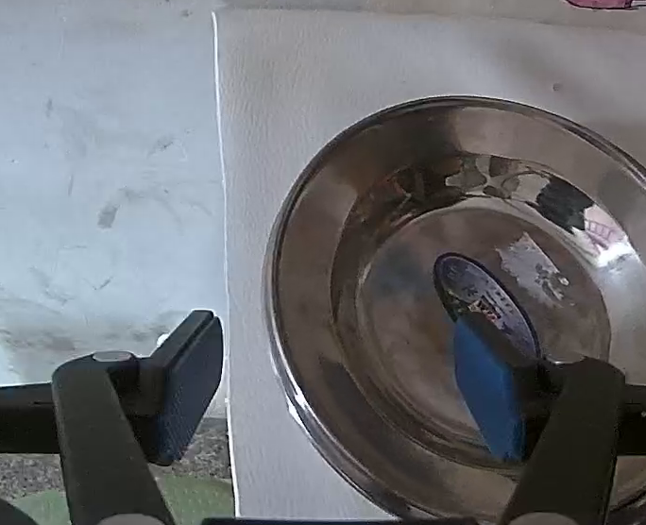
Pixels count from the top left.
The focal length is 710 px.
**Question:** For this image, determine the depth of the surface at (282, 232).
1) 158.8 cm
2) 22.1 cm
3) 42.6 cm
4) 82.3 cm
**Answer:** 2

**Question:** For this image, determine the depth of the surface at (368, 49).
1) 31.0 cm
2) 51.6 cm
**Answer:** 1

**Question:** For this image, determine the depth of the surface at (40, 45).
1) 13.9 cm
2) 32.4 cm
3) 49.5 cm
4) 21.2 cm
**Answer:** 2

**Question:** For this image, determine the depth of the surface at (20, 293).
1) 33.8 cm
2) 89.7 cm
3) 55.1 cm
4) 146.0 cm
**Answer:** 3

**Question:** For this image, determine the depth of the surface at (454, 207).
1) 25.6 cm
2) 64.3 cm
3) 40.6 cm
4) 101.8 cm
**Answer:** 1

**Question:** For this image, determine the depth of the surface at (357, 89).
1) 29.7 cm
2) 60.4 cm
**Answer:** 1

